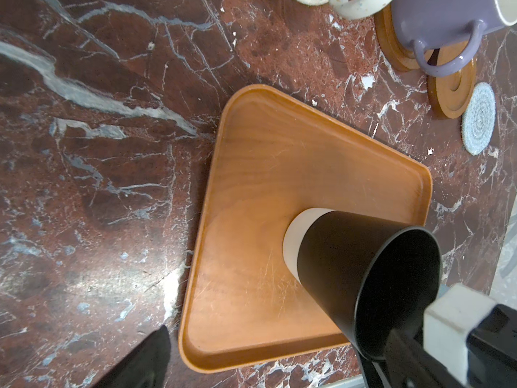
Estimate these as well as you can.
claw alignment to the lavender mug	15 cm to the right, 13 cm up
remaining TCP advance to the lavender mug	21 cm
the black cup side-to-side offset from the jaws	6 cm to the right
fingertip offset to the tray at (291, 162)	2 cm to the right, 2 cm up, 16 cm forward
fingers to the black cup forward along the tool axis	6 cm
